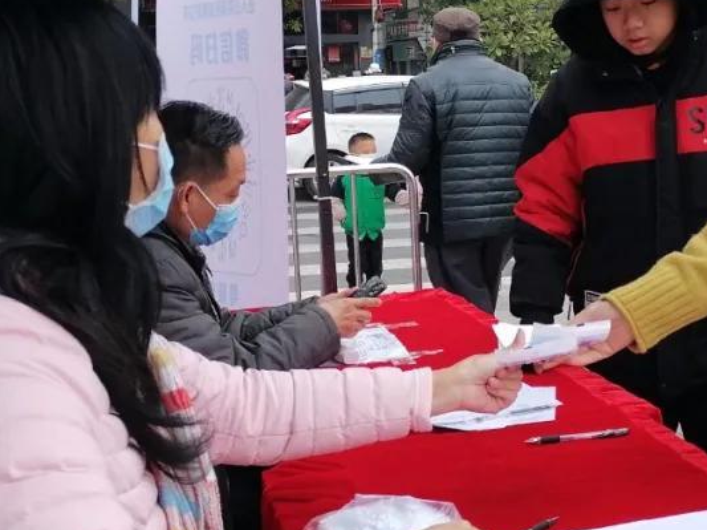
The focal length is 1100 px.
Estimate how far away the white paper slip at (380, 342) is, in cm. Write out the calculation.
Opposite edges: (339, 358), (411, 355)
Physical size across the view ≈ 17.5 cm
Size in the image = √((411 - 339)² + (358 - 355)²) = 72 px
Depth = focal length × physical size / size in the image = 1100 × 17.5 / 72 = 267.4 cm
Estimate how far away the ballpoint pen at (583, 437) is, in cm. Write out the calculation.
Opposite edges: (525, 442), (629, 432)
Physical size across the view ≈ 18.2 cm
Size in the image = √((629 - 525)² + (442 - 432)²) = 104 px
Depth = focal length × physical size / size in the image = 1100 × 18.2 / 104 = 192.5 cm
